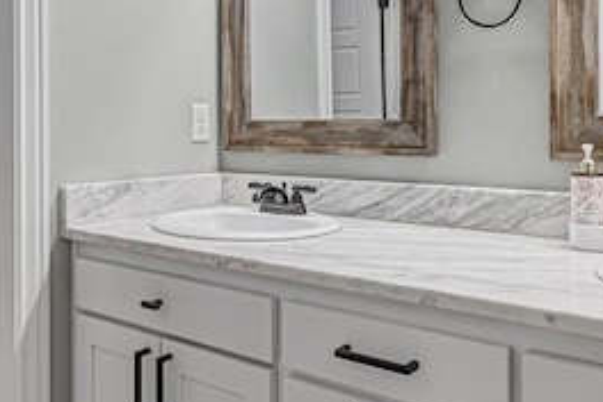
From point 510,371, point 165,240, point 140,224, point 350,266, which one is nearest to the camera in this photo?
point 510,371

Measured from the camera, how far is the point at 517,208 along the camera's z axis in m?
1.51

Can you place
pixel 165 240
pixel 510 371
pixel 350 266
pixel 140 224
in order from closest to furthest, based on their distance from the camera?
pixel 510 371
pixel 350 266
pixel 165 240
pixel 140 224

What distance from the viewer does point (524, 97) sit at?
1.51m

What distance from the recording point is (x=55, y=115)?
5.32ft

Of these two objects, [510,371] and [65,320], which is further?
[65,320]

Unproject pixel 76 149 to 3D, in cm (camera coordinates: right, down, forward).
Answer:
(-57, -14, 168)

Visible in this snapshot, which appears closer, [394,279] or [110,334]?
[394,279]

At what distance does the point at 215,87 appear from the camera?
208cm

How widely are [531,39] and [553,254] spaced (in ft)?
1.72

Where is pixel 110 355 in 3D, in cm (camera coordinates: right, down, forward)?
(-44, 35, 157)

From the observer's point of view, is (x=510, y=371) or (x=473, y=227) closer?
(x=510, y=371)

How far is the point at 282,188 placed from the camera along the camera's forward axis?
189 centimetres

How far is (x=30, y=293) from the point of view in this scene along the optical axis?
5.31ft

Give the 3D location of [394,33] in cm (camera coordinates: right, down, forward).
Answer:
(25, -46, 171)

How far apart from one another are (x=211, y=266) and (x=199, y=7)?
3.27 feet

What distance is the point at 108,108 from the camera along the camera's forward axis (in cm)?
175

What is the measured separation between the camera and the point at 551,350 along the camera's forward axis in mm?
948

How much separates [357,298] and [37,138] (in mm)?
905

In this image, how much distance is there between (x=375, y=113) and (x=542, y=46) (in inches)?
18.9

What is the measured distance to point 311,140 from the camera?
1.90 m

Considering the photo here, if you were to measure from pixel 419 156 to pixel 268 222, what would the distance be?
17.3 inches

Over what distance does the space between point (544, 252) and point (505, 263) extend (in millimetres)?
156
